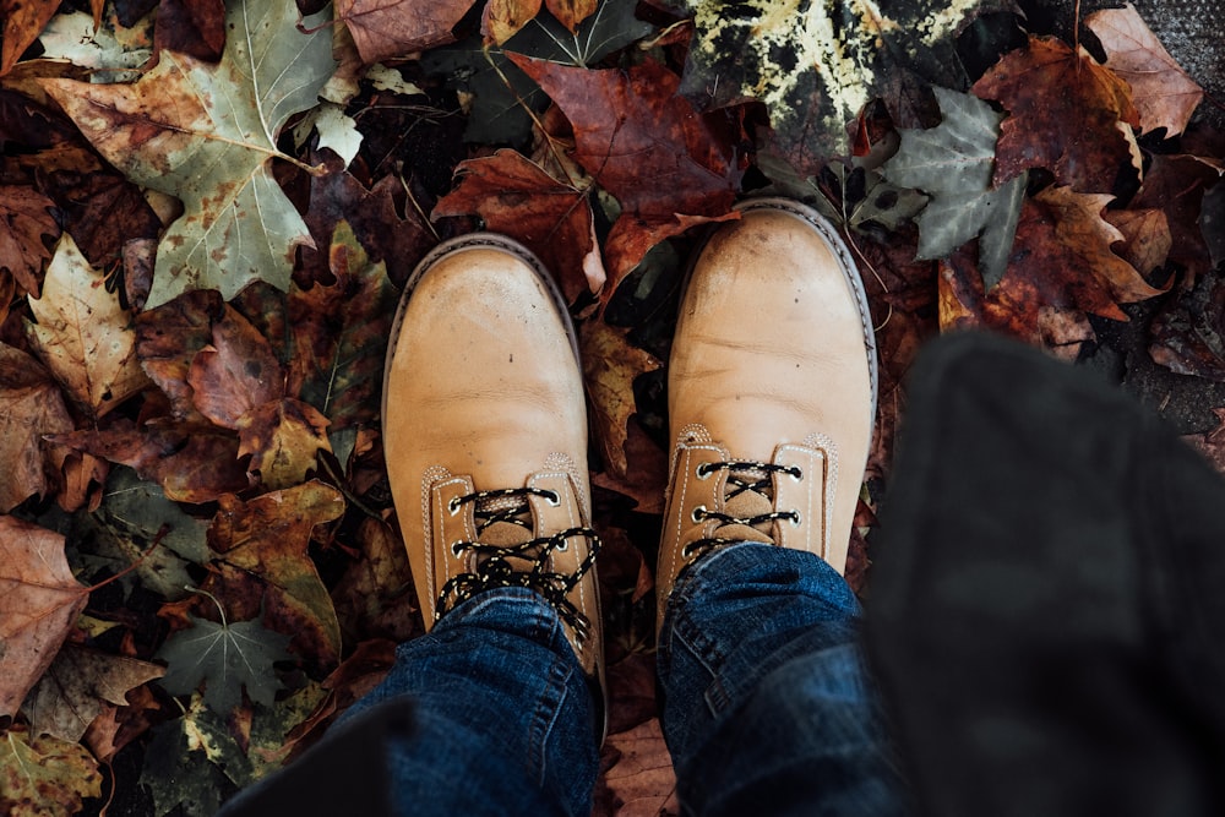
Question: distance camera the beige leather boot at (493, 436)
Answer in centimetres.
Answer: I'd estimate 55.6 centimetres.

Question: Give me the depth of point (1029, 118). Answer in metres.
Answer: 0.509 metres or so.

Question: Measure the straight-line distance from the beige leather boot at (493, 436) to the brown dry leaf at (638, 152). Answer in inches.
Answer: approx 7.0 inches

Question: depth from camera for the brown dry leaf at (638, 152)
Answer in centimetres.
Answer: The camera is 50.6 centimetres from the brown dry leaf at (638, 152).

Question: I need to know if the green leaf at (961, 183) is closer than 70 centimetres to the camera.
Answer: yes

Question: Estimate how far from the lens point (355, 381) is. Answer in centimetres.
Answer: Approximately 56.7 centimetres.

